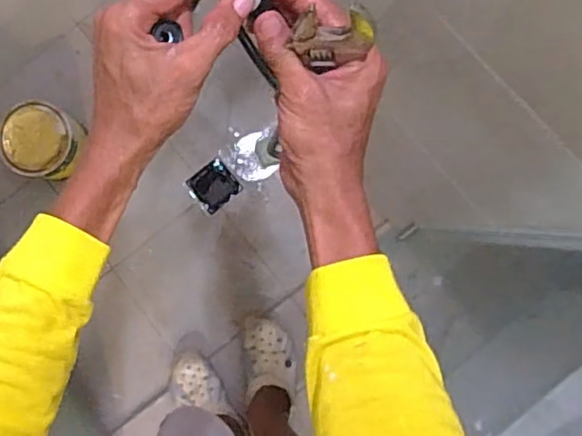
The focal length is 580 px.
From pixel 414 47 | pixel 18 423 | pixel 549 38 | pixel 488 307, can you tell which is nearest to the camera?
pixel 18 423

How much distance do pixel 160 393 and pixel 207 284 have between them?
261 millimetres

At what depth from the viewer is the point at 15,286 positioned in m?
0.366

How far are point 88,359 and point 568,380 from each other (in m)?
0.931

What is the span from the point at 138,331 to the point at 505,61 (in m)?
1.005

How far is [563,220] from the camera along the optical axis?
0.732 metres

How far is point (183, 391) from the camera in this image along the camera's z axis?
1.277m

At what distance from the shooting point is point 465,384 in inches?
52.23

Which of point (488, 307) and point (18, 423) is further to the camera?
point (488, 307)

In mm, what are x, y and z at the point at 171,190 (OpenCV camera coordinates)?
(-284, -64, 1338)

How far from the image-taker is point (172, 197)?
4.390ft

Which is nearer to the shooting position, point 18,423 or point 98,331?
point 18,423

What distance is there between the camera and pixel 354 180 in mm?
425

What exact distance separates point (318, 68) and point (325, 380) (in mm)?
214

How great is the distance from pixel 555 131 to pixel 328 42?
28.8 cm

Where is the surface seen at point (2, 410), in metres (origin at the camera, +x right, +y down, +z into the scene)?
(-0.183, 0.123, 0.352)

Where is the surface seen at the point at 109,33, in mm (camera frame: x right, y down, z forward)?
(-119, -121, 358)

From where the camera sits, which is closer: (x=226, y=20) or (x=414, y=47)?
(x=226, y=20)

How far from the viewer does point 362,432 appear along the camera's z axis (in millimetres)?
394

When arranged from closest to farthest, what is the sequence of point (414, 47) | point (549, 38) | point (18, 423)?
1. point (18, 423)
2. point (549, 38)
3. point (414, 47)

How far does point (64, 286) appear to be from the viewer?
37.4 cm

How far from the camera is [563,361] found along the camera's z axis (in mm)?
1209

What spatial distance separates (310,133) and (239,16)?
0.094 meters
